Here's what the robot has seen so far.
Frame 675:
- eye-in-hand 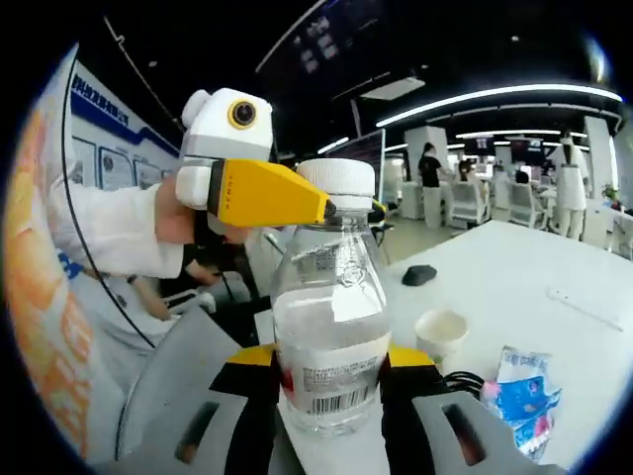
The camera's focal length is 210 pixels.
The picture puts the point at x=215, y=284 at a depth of 114.0 centimeters.
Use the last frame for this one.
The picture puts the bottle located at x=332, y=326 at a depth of 7.1 centimeters.
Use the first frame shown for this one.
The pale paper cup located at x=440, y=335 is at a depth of 25.1 centimeters.
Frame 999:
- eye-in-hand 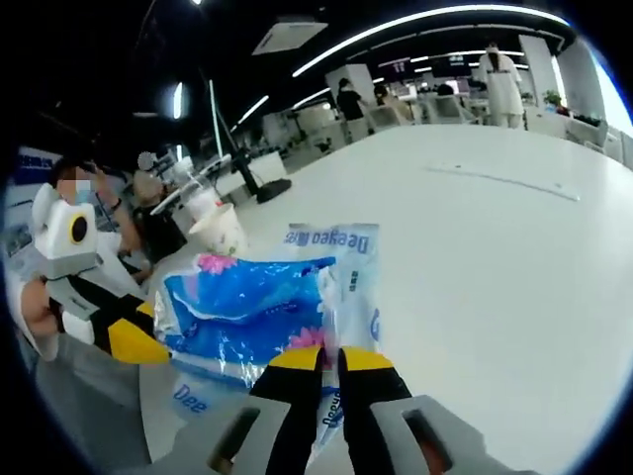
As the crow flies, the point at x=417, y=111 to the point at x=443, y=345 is 370.1 centimeters.
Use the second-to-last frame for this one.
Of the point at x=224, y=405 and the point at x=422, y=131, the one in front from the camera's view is the point at x=224, y=405.
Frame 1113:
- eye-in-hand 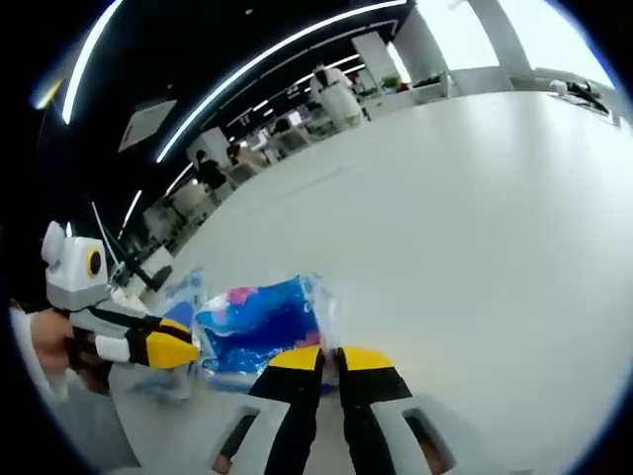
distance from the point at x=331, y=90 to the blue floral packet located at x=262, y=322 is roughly 267.2 centimeters
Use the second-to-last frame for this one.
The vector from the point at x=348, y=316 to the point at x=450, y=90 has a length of 261.1 centimeters.
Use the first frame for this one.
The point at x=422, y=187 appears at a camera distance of 323.9 centimeters.
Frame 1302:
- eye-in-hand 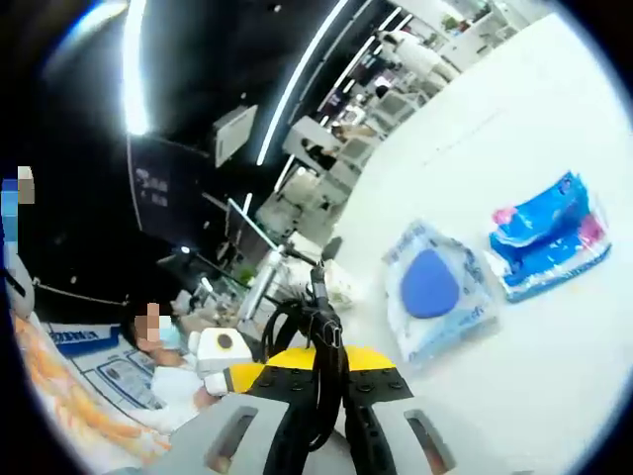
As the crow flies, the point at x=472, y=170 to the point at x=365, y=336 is 32.9 centimeters.
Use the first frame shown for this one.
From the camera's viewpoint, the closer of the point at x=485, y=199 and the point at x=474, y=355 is the point at x=474, y=355.
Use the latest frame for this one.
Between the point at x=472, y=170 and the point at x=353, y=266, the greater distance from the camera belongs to the point at x=353, y=266.
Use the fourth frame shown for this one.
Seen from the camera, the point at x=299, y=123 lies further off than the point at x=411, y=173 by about 439.4 centimeters.
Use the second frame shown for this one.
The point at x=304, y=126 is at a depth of 458.3 centimeters.
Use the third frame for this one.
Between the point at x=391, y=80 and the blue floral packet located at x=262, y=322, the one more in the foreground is the blue floral packet located at x=262, y=322.
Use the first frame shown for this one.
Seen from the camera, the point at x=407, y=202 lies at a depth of 402.2 centimeters.
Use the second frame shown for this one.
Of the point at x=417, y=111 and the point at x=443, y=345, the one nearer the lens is the point at x=443, y=345.
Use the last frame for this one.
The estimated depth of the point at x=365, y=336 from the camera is 29.9 centimeters.
